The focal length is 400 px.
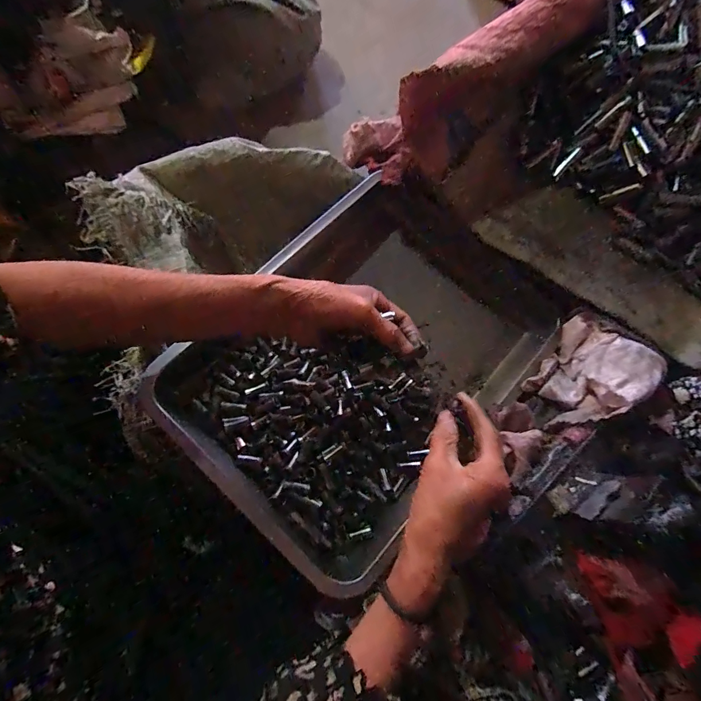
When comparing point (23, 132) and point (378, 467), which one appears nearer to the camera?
point (378, 467)

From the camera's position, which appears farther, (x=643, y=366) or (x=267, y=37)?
(x=267, y=37)

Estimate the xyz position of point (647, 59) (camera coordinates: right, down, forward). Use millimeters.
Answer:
(303, -296, 403)

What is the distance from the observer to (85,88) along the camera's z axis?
79.3cm

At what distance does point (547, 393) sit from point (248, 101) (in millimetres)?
1073

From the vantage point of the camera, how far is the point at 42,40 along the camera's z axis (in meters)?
0.709

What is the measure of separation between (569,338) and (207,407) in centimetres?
37.8

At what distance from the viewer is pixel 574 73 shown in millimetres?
424

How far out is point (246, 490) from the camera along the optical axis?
14.61 inches

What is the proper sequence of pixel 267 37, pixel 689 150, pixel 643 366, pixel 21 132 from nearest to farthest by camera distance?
pixel 643 366, pixel 689 150, pixel 21 132, pixel 267 37

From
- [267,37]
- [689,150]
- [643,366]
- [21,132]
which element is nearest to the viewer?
[643,366]

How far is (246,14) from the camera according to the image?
0.895 metres

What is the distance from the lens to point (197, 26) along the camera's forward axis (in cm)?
88.2

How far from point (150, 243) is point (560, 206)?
0.459 meters

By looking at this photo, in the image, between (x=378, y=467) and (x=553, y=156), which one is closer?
(x=378, y=467)

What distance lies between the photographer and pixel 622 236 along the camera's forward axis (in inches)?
16.62

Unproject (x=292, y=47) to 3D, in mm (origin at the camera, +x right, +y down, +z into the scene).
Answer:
(-144, -752, 981)

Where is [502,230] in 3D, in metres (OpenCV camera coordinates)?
(0.165, -0.130, 0.430)

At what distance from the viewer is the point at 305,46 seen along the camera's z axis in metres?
0.988

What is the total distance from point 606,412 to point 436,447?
0.170 meters

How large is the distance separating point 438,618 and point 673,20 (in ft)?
1.993

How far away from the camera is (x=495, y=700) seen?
0.300 meters

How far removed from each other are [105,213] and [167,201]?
2.56 inches
